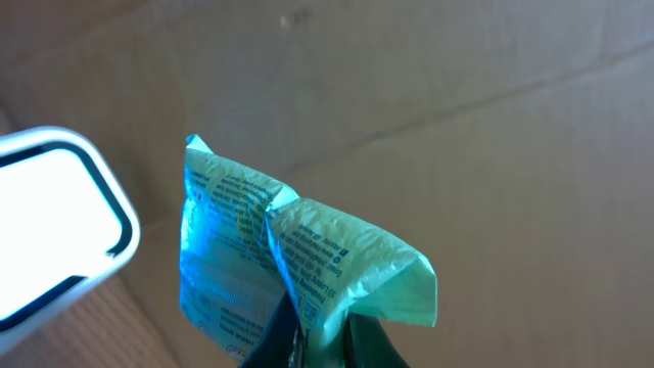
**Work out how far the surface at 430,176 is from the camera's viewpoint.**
25.6 centimetres

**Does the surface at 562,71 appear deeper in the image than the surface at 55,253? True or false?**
true

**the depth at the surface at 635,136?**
23.9 centimetres

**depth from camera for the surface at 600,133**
23.9 centimetres

